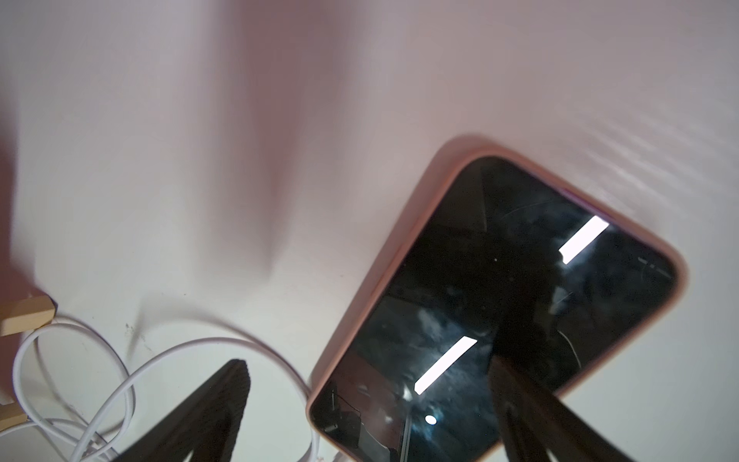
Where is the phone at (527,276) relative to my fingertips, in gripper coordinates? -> right by 5.4 cm, then up by 3.6 cm, then forward by 0.9 cm
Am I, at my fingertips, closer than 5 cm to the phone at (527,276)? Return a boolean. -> false
